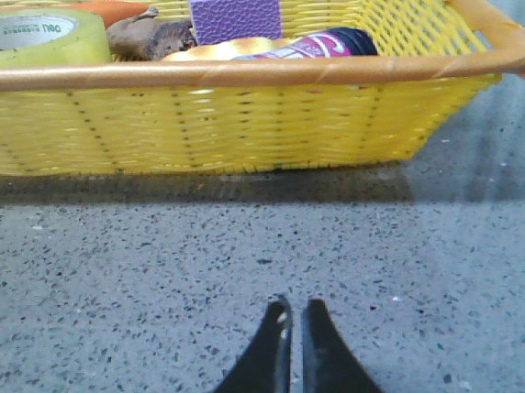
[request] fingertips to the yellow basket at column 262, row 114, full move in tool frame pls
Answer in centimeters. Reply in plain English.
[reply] The fingertips will meet the yellow basket at column 262, row 114 after a gripper-frame move of 1.1 cm left, 4.3 cm up and 8.8 cm forward.
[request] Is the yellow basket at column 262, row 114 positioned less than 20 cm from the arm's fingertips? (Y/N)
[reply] Y
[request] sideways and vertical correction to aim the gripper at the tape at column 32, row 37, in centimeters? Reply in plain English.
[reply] Along its own axes, the gripper should go toward the tape at column 32, row 37 by 17.3 cm left and 7.3 cm up.
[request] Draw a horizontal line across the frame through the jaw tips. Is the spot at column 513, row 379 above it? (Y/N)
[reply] N.
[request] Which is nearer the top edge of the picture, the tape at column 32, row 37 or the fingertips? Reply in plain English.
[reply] The tape at column 32, row 37 is nearer the top of the picture than the fingertips.
